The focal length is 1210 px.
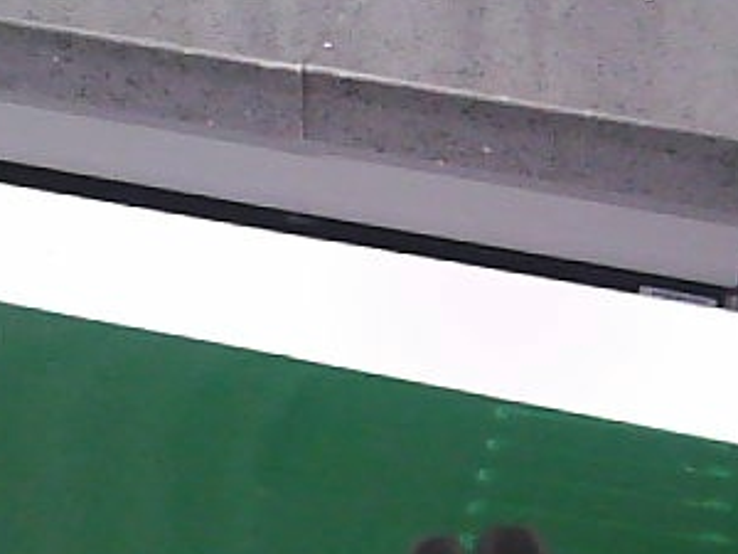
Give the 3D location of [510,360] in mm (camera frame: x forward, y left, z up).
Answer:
(544, -64, -38)

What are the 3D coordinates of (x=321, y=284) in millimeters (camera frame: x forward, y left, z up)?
(588, 23, -4)

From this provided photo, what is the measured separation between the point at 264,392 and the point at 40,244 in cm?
23.3

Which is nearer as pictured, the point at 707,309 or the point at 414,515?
the point at 414,515

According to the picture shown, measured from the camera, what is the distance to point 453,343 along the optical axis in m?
0.553

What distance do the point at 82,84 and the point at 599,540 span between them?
366mm

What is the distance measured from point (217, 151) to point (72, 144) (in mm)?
78

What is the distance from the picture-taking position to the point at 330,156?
23.63 inches

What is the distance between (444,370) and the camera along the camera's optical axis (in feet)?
1.760

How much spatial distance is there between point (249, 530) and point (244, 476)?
0.024 metres

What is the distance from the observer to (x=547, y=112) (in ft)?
1.808

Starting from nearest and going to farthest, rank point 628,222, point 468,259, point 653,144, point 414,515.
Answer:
1. point 414,515
2. point 653,144
3. point 628,222
4. point 468,259

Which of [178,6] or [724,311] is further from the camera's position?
[178,6]

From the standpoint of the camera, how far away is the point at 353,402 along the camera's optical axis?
0.413 m

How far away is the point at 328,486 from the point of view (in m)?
0.379

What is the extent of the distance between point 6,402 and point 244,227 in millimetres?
237

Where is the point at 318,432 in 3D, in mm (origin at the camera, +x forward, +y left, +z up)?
(400, 16, -51)

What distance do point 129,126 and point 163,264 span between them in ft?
0.248

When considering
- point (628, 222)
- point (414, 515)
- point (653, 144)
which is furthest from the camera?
point (628, 222)

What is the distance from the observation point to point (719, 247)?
0.575 m

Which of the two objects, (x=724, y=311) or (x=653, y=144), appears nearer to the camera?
(x=653, y=144)

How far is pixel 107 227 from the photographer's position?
24.43 inches

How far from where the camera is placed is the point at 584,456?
1.285ft
